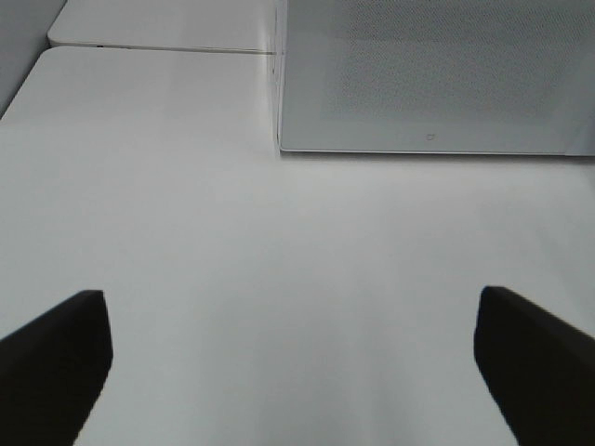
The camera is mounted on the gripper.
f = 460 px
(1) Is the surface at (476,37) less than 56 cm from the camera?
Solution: yes
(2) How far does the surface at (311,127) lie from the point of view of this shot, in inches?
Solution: 19.5 in
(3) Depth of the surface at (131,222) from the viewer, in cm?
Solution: 45.7 cm
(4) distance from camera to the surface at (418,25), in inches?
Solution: 16.3 in
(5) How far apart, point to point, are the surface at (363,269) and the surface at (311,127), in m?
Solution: 0.165 m
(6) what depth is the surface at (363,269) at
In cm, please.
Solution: 43.0 cm
